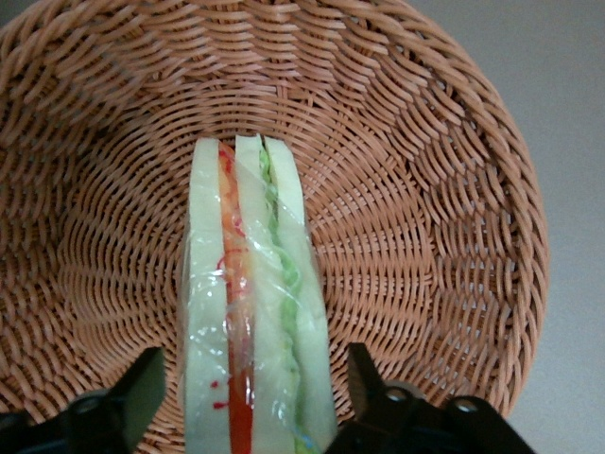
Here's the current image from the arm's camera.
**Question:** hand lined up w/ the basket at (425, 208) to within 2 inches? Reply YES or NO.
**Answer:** NO

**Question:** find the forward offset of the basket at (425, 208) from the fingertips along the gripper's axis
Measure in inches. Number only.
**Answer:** 2

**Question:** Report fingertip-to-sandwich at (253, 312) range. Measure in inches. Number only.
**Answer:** 2

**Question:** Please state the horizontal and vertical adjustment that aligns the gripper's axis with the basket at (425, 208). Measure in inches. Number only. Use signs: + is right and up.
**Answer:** 3, 2

